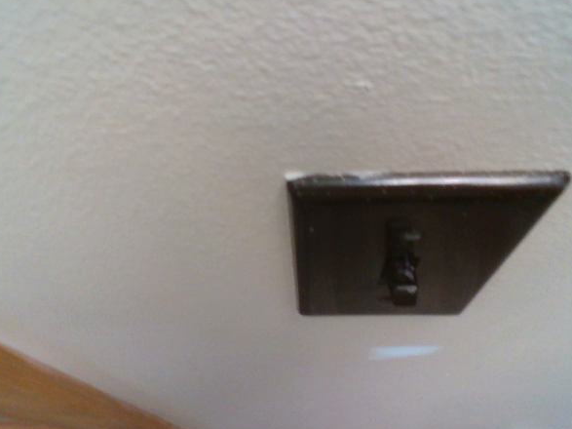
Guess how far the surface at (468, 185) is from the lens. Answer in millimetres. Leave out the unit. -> 159
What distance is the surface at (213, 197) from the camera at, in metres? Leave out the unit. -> 0.172
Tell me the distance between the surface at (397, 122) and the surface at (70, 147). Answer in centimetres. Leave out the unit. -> 8.4
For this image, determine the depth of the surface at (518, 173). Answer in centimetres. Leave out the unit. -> 15.9
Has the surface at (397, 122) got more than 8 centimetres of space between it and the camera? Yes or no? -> yes
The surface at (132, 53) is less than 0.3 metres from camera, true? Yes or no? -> yes
